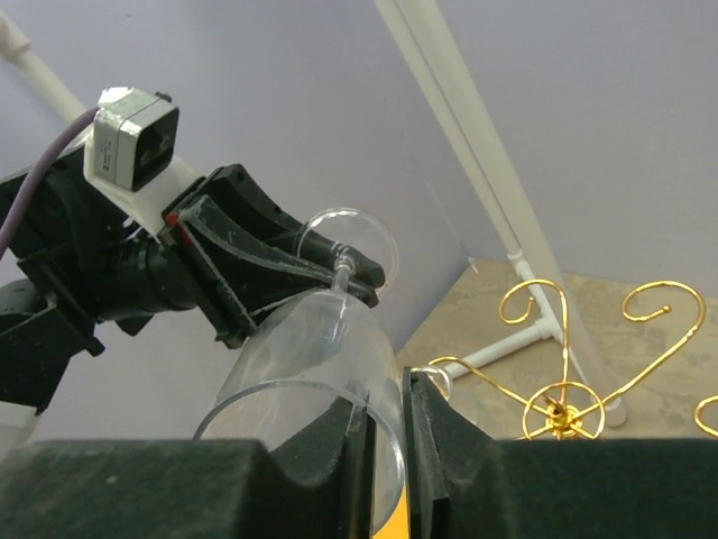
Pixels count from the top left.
Is point (457, 381) more than 0.4 meters from where the picture was taken?
=> Yes
Report the point-to-point distance between point (185, 66) and point (512, 327). In m, please.
=> 0.657
How much farther from the viewer is point (671, 93) than point (255, 261)? In m, please.
=> 0.233
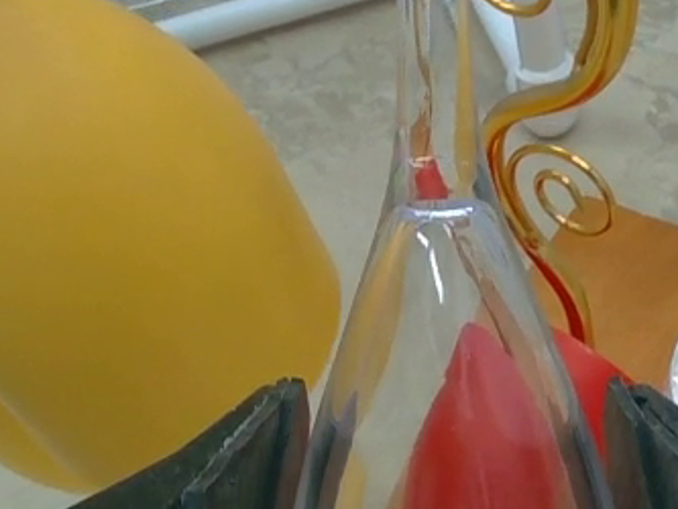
Is point (302, 192) more than 1 meter from where the picture was taken?
=> No
Report the point-to-point distance between point (239, 198) and point (210, 51). In m, please.
=> 0.491
